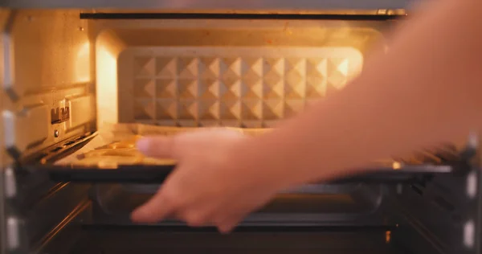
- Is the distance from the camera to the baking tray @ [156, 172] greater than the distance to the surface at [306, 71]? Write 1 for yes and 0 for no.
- 0
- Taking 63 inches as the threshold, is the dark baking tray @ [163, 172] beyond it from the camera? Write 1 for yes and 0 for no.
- 0
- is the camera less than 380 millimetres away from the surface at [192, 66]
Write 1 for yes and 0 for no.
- 0
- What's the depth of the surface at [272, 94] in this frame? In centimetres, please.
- Somewhere near 85 centimetres.
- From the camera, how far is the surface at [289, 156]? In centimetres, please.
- Roughly 51 centimetres from the viewpoint.
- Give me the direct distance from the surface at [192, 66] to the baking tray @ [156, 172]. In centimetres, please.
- Just about 22 centimetres.
